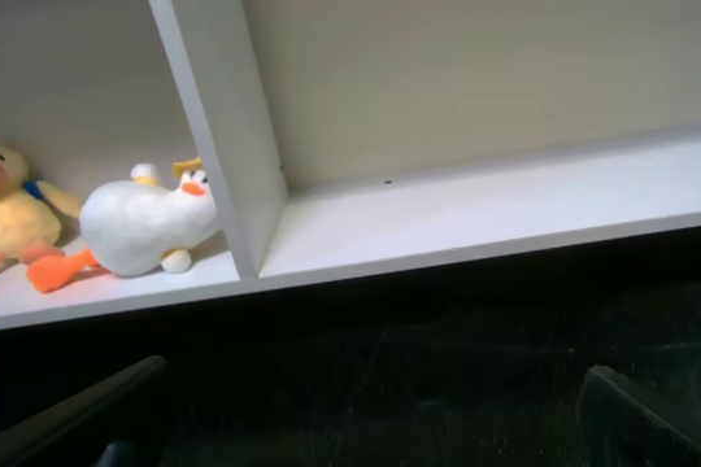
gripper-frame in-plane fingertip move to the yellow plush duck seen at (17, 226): 34.1 cm left / 10.4 cm down
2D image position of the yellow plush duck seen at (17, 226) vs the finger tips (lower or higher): higher
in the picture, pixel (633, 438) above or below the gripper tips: below
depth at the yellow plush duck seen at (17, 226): 39.4 cm
